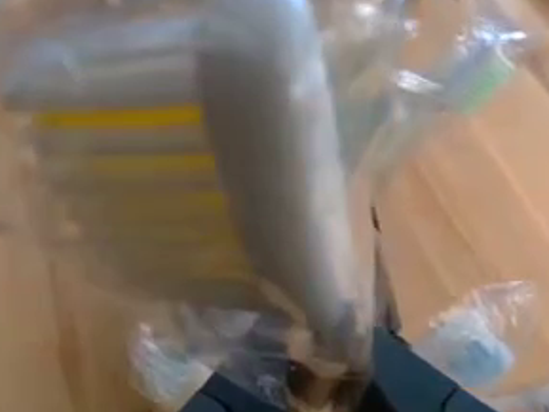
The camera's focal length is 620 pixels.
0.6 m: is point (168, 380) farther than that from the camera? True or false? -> false
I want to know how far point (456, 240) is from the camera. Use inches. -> 16.0 in
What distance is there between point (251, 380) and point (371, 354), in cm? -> 1.8 cm
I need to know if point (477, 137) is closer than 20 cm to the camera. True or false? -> false
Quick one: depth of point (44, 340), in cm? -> 32.3 cm
